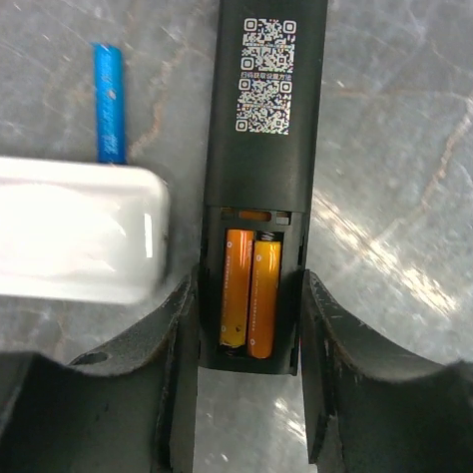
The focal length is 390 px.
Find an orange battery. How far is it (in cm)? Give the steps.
Pixel: (237, 260)
Edges: (231, 346), (240, 230)
Span in the image = √((240 − 231)² + (346 − 230)²) = 116 px
Physical span ≈ 4.1 cm
Depth = focal length × physical span ÷ span in the image = 390 × 4.1 ÷ 116 = 13.8 cm
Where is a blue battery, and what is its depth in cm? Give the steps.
Pixel: (109, 83)
Edges: (107, 43), (112, 163)
Span in the image = √((112 − 107)² + (163 − 43)²) = 120 px
Physical span ≈ 4.4 cm
Depth = focal length × physical span ÷ span in the image = 390 × 4.4 ÷ 120 = 14.3 cm
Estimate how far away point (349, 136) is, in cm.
15.4
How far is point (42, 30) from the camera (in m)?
0.149
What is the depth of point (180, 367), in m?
0.088
